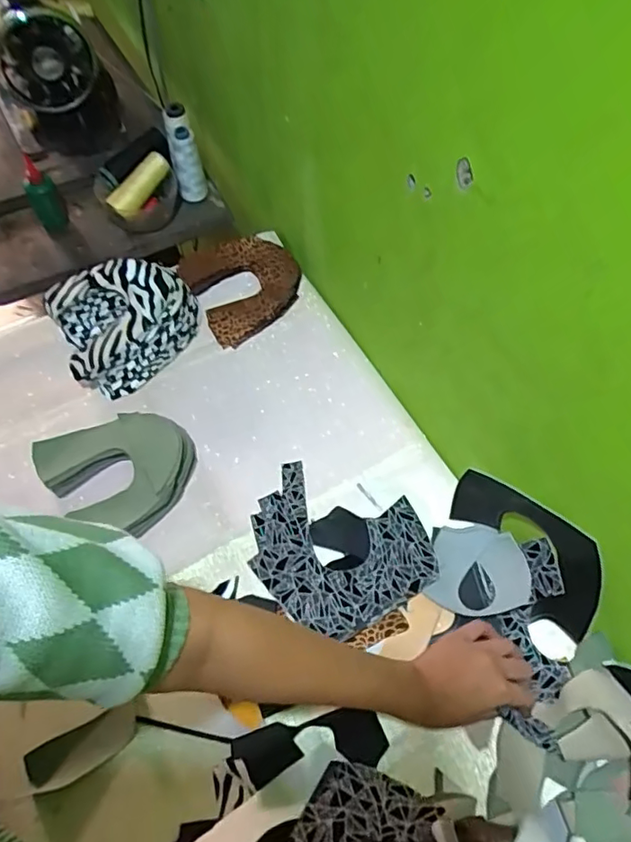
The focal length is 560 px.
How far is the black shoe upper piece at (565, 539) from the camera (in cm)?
57.6
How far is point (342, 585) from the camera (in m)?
0.618
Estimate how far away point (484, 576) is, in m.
0.610
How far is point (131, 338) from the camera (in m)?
0.715
